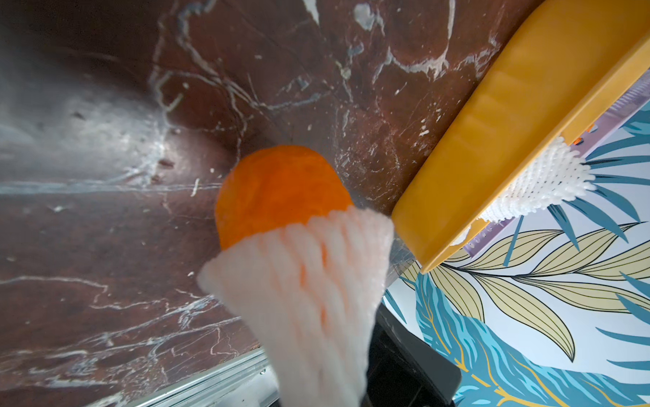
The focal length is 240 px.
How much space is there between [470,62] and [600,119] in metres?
0.192

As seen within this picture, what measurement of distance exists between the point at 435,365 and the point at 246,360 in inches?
10.58

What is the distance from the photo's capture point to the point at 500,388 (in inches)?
22.29

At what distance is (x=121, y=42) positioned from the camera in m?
0.063

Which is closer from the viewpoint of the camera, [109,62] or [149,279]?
[109,62]

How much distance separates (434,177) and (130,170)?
21.5cm

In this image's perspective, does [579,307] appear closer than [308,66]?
No

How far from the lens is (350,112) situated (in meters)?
0.131

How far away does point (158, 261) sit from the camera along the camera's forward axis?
118 mm

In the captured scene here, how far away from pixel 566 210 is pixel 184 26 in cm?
75.9

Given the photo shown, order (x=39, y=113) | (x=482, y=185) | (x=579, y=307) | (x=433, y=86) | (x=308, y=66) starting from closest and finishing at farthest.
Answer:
(x=39, y=113) → (x=308, y=66) → (x=433, y=86) → (x=482, y=185) → (x=579, y=307)

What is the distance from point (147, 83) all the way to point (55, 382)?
169 millimetres

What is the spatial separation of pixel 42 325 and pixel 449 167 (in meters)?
0.262

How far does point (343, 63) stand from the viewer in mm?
108

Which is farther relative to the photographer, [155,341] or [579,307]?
[579,307]

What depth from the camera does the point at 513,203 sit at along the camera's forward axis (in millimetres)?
229

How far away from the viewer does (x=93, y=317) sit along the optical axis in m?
0.117

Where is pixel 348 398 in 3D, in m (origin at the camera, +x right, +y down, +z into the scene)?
(0.006, 0.049, 0.066)

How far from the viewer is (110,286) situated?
11.1cm

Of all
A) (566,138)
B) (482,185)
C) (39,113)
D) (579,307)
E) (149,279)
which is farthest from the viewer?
(579,307)

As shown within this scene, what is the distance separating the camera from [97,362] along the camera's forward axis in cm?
14.1

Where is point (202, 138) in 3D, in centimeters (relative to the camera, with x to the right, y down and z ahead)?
(-4.7, -2.3, 9.2)

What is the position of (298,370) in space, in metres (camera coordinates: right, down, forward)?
(-0.007, 0.042, 0.064)
